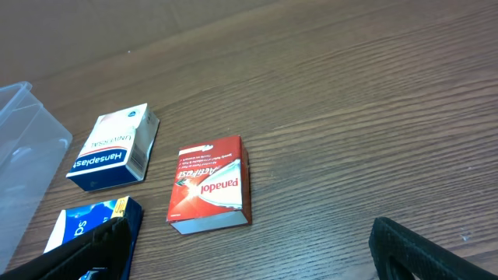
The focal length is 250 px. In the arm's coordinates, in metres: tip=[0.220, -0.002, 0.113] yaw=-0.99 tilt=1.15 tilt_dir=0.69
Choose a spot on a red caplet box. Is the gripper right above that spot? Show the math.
Red caplet box: pixel (210, 202)
Going straight down, the gripper lands: below the image
Offset right in the image ≈ -0.057 m
Offset up in the image ≈ 0.065 m
Image right, in the arm's axes = (cos(yaw), sin(yaw)) = (cos(-0.99), sin(-0.99)) = (0.549, -0.836)
Image up, in the arm's axes = (-sin(yaw), cos(yaw)) = (0.836, 0.549)
Move = offset right * image right + offset up * image up = -0.057 * (0.549, -0.836) + 0.065 * (0.836, 0.549) = (0.023, 0.083) m
Goal = tip + move = (0.220, -0.002) + (0.023, 0.083) = (0.243, 0.081) m
Length of the move = sqrt(0.023^2 + 0.083^2) = 0.086 m
Lined up (within 0.02 m)? 0.086 >= 0.02, so no
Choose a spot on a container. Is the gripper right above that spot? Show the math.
Container: pixel (35, 137)
Going straight down, the gripper lands: below the image
Offset right in the image ≈ -0.307 m
Offset up in the image ≈ 0.178 m
Image right, in the arm's axes = (cos(yaw), sin(yaw)) = (cos(-0.99), sin(-0.99)) = (0.549, -0.836)
Image up, in the arm's axes = (-sin(yaw), cos(yaw)) = (0.836, 0.549)
Move = offset right * image right + offset up * image up = -0.307 * (0.549, -0.836) + 0.178 * (0.836, 0.549) = (-0.020, 0.354) m
Goal = tip + move = (0.220, -0.002) + (-0.020, 0.354) = (0.200, 0.352) m
Length of the move = sqrt((-0.020)^2 + 0.354^2) = 0.355 m
Lined up (within 0.02 m)? 0.355 >= 0.02, so no
